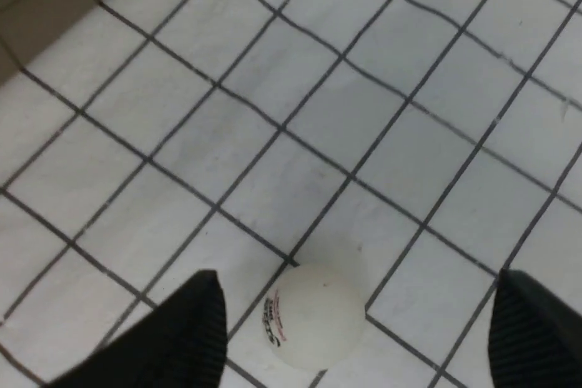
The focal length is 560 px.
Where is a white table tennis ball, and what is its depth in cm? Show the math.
Position in the image: (313, 312)
Edges: (284, 360), (341, 277)
Span in pixels = √((341 - 284)² + (360 - 277)²) = 101 px
Real span ≈ 4.1 cm
Distance = focal length · real span / span in pixels = 560 · 4.1 / 101 = 22.7 cm
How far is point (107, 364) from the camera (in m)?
0.08
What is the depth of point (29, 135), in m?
0.27
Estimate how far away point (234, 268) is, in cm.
25.4
